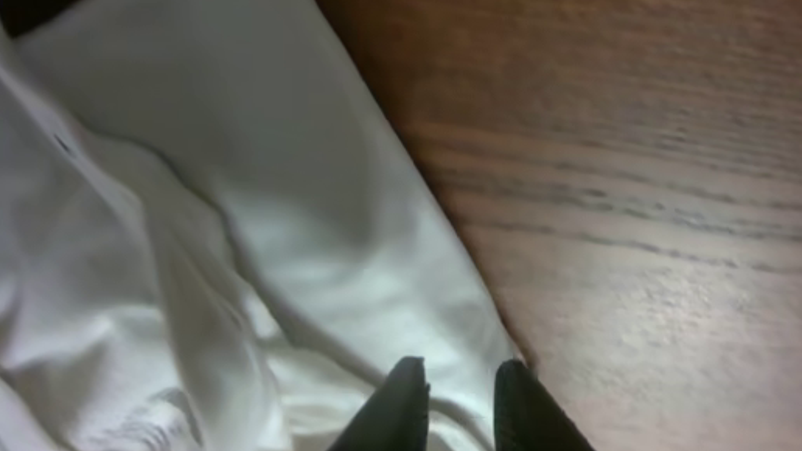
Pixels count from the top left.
The arm's lateral step to align the jaws with the white cloth near 199,232 is 3 inches left.
To be level with the white cloth near 199,232, the gripper must still advance 2 inches.
